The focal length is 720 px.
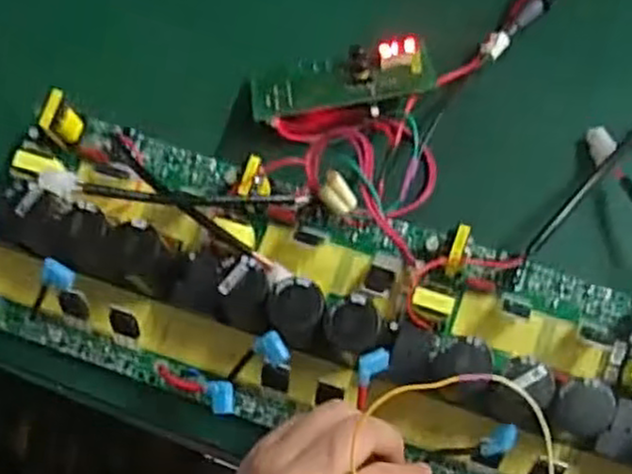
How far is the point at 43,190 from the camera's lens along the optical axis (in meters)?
0.397

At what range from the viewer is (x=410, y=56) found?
1.440ft

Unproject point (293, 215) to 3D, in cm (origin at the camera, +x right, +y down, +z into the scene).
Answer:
(-1.2, -1.0, 43.0)

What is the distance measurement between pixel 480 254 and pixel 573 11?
15.1 centimetres

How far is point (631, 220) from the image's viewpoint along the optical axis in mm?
402

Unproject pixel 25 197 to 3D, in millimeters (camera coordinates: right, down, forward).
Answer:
(-151, -17, 395)

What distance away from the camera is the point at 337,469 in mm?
314

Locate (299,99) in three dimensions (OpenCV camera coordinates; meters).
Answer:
(-0.008, -0.075, 0.435)

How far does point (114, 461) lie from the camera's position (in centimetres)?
89.2

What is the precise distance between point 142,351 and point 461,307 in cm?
18.5

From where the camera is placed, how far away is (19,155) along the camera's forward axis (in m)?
0.438

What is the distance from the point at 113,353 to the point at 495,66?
0.282m

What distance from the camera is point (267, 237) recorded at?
432 mm

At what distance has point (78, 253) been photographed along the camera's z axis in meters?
0.392

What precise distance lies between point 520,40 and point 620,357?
19.7 centimetres

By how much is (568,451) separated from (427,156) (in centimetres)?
18.9

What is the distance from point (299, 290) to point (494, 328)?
116 millimetres

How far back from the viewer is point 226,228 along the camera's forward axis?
1.334 ft
